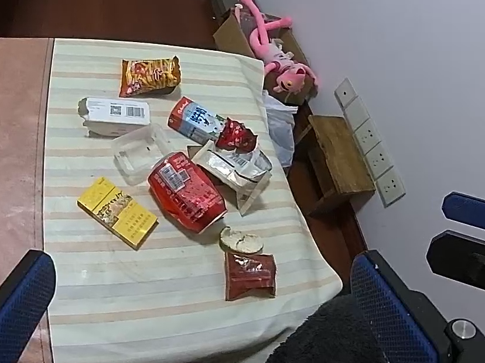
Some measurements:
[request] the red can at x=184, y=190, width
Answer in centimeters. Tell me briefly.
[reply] The red can at x=184, y=190 is roughly 7.7 centimeters across.
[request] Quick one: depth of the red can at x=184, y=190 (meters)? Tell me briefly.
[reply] The red can at x=184, y=190 lies at roughly 0.482 meters from the camera.
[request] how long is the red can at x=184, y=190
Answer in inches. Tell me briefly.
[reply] The physical length of the red can at x=184, y=190 comes to roughly 4.3 inches.
